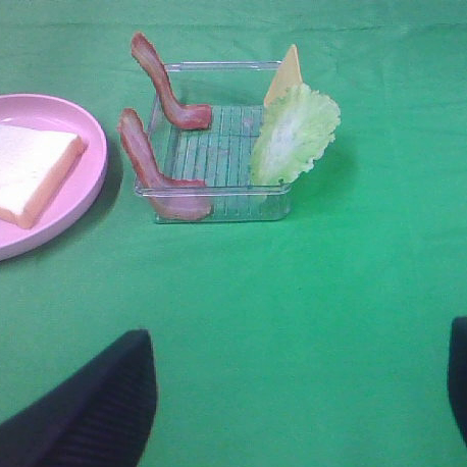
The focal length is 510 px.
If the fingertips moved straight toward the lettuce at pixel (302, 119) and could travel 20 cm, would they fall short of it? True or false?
True.

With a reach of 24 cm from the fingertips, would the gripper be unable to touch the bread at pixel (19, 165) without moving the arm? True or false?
True.

